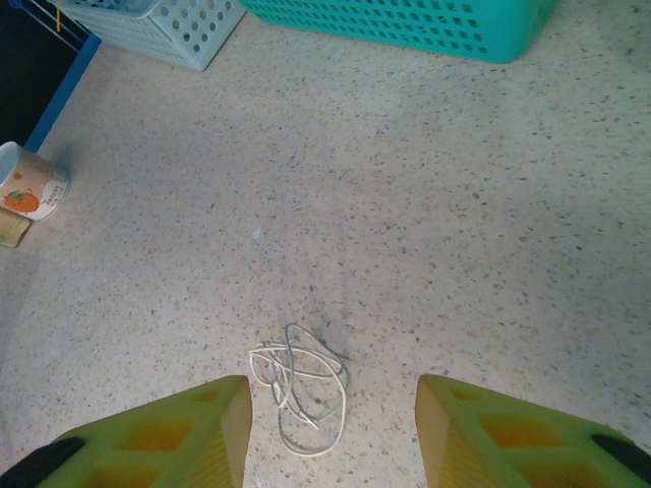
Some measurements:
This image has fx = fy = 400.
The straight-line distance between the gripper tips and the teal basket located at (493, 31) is 239 mm.
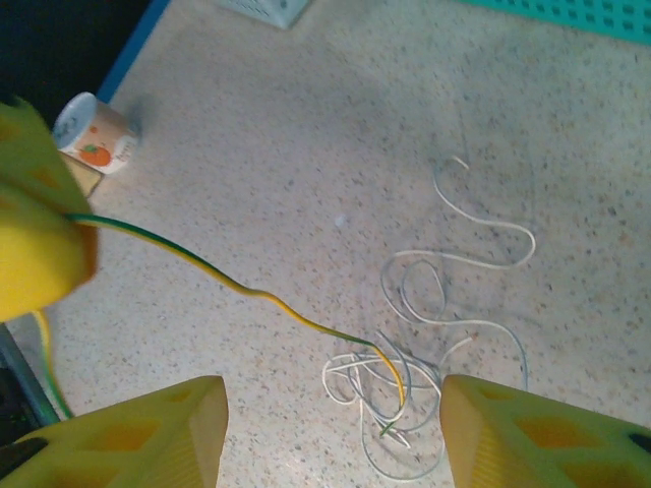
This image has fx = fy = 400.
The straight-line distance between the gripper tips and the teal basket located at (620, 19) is 258 mm.
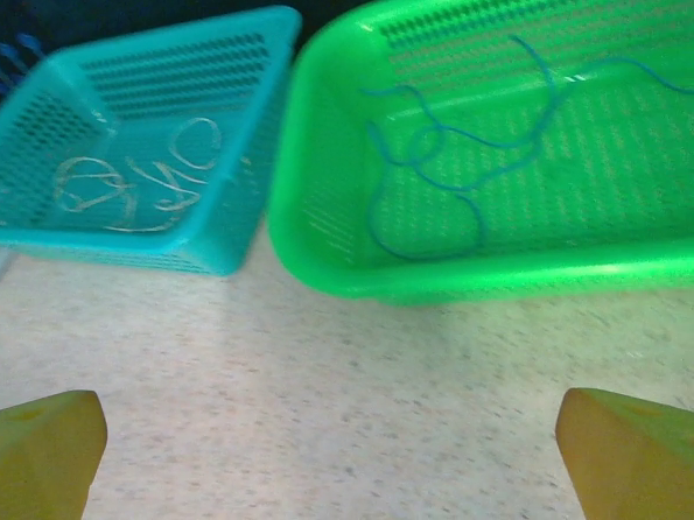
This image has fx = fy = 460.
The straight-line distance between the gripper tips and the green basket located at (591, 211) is 292 mm.
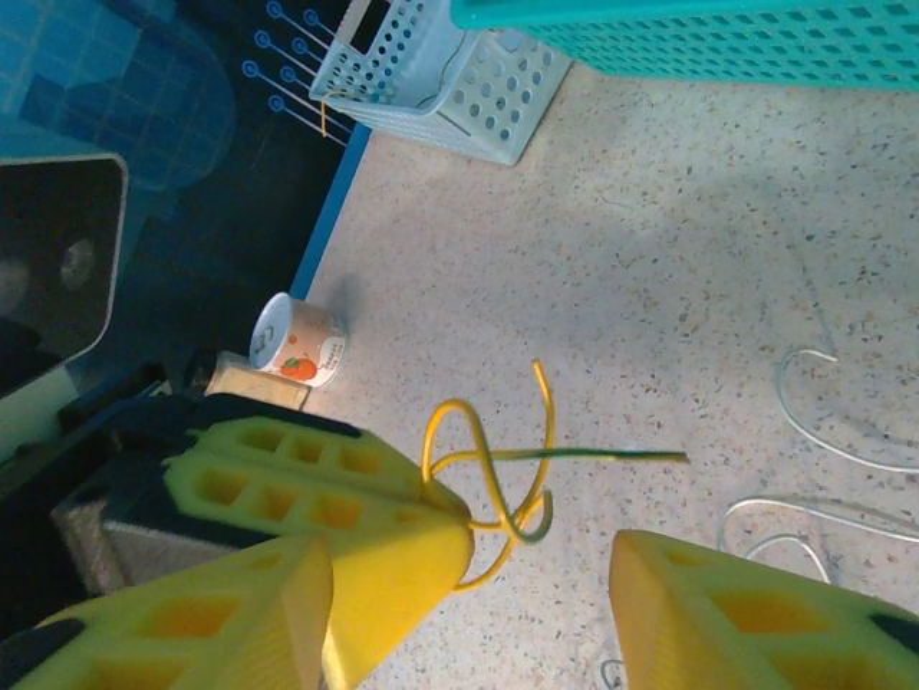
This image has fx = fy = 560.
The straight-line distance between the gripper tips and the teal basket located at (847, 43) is 226 mm.
